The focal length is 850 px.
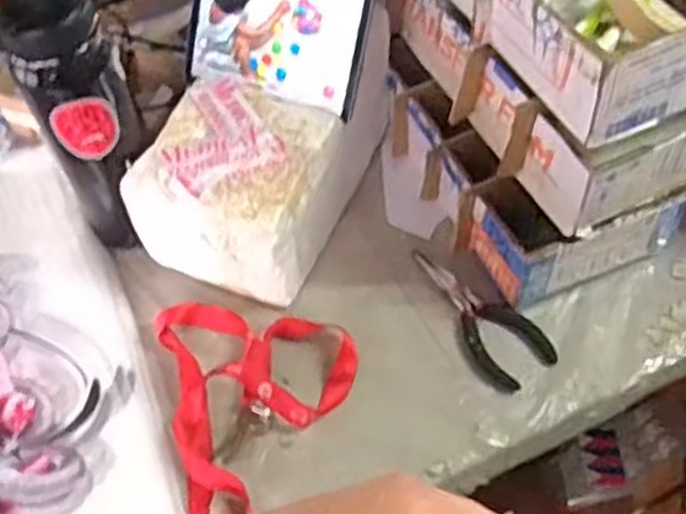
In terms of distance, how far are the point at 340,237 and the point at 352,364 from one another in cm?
13.9

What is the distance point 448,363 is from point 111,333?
28.6 cm

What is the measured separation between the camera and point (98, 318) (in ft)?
2.42

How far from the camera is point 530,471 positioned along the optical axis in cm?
132.7

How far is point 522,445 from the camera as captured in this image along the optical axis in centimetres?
64.7

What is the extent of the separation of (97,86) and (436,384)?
34.4 centimetres

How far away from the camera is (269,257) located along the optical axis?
660 millimetres

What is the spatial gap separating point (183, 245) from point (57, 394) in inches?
6.26

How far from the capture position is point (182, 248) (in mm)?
727

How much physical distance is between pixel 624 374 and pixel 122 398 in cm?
39.9

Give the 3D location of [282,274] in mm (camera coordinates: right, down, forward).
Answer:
(-49, 14, 688)

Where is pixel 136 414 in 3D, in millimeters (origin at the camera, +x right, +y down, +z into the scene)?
(-164, 125, 676)

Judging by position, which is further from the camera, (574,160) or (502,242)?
(502,242)

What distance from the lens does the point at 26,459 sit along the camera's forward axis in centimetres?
65.7

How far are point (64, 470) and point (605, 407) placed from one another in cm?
41.9

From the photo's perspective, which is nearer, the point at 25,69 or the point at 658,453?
the point at 25,69

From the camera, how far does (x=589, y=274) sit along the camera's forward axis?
0.71 m

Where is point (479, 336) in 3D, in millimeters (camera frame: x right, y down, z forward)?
(110, 64, 687)

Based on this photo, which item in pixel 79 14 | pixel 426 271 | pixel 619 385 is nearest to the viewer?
pixel 79 14

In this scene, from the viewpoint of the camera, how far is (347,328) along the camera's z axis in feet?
2.31

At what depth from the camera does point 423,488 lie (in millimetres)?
338

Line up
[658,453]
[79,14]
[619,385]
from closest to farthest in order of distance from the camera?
[79,14] < [619,385] < [658,453]

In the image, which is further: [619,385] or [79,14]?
[619,385]
